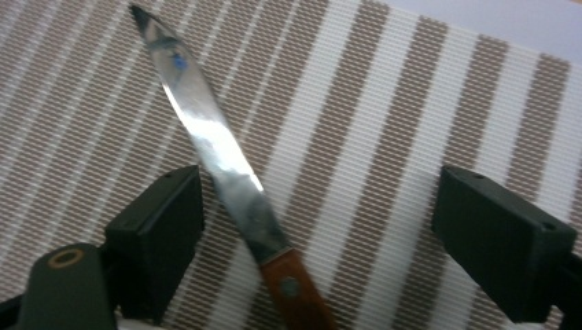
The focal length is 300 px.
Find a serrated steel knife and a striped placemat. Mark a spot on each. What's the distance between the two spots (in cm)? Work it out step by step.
Serrated steel knife: pixel (298, 300), depth ≈ 9.7 cm
Striped placemat: pixel (371, 94), depth ≈ 10.8 cm
Offset across the image ≈ 7.5 cm
Depth offset = 10.8 − 9.7 = 1.1 cm
Distance = √(offset across the image² + depth offset²) = √(7.5² + 1.1²) = 7.6 cm
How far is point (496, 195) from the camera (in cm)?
6.8
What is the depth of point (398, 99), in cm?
10.8
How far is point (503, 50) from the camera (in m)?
0.11
